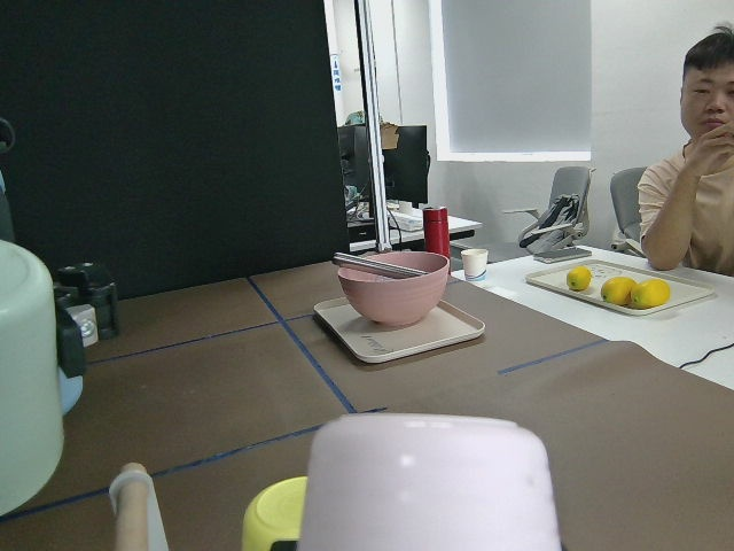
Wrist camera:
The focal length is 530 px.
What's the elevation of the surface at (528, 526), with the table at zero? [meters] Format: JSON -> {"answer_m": 0.25}
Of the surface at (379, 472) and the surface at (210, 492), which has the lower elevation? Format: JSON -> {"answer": "surface at (210, 492)"}
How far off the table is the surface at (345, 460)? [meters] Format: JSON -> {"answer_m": 0.26}
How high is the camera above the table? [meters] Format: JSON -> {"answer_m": 0.33}
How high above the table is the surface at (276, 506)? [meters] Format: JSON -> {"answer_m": 0.16}
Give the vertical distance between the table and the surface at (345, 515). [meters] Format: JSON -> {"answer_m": 0.25}
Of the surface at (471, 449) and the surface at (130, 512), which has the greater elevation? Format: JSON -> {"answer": "surface at (471, 449)"}
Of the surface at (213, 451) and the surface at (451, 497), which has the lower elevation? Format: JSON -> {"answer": "surface at (213, 451)"}
